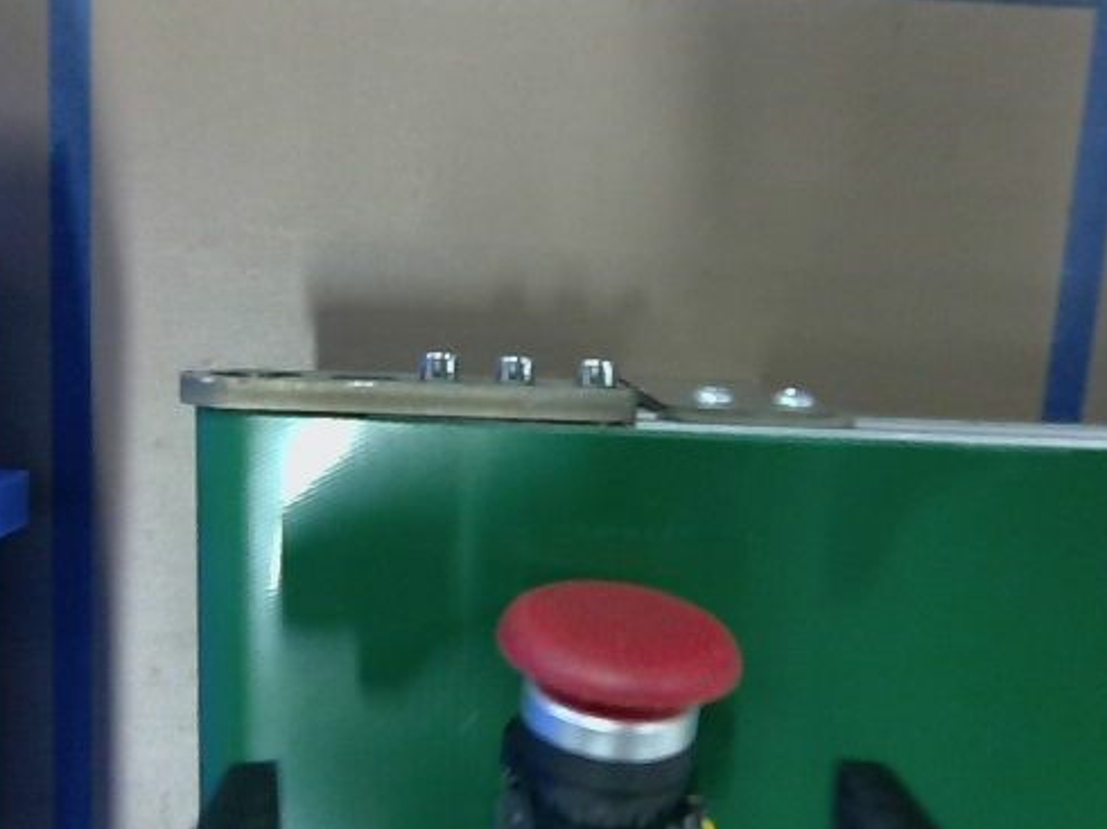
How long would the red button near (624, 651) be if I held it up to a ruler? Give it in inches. close to 1.8 inches
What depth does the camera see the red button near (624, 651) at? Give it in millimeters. I'd estimate 190 millimeters.
